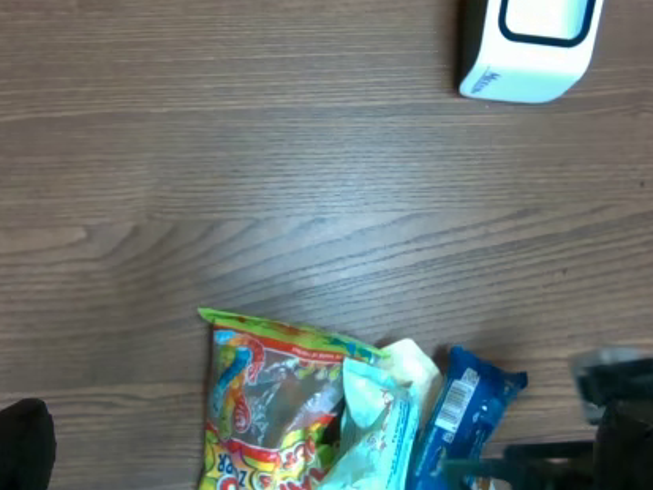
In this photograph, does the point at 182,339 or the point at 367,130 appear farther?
the point at 367,130

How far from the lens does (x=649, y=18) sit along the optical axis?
0.476 meters

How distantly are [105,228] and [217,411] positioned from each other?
166mm

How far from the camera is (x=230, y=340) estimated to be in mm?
369

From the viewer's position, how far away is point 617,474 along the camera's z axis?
84mm

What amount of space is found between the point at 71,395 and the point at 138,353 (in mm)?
59

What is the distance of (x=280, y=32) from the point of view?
428mm

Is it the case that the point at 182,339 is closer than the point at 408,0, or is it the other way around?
the point at 182,339

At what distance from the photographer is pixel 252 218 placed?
0.415 meters

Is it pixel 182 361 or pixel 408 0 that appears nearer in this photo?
pixel 182 361

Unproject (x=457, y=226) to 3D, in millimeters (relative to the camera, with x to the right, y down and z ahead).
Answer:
(111, -15, 437)

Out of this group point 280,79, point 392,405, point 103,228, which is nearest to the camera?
point 392,405

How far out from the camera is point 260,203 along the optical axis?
1.365ft

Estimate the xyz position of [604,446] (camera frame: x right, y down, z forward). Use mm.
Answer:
(48, 35, 88)

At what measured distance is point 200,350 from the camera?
40.2 centimetres

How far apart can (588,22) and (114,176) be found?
38.2 centimetres

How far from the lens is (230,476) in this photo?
1.213ft

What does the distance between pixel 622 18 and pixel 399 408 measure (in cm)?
40.8

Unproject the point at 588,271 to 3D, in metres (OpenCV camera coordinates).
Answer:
(0.229, 0.023, 0.451)

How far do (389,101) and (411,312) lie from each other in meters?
0.178

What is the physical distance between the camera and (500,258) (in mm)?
441

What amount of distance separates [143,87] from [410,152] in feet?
0.738

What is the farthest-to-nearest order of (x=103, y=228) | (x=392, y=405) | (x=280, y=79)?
1. (x=280, y=79)
2. (x=103, y=228)
3. (x=392, y=405)
